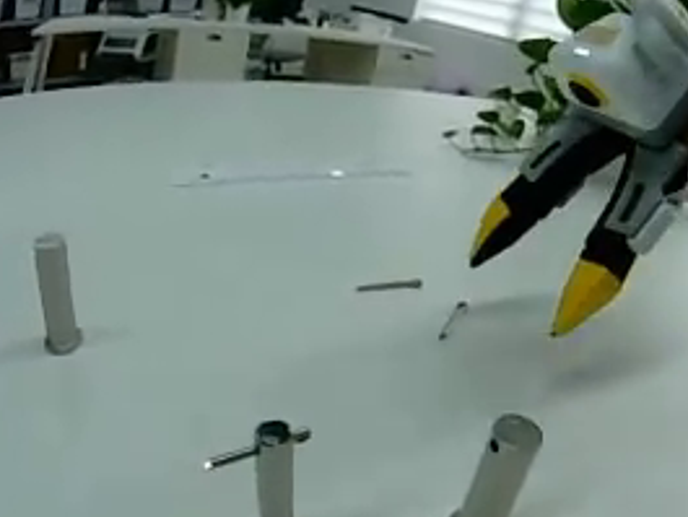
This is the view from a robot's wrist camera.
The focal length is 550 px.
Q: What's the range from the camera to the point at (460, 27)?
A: 3743 mm
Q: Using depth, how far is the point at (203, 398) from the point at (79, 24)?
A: 3234 mm
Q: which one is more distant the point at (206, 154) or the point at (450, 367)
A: the point at (206, 154)
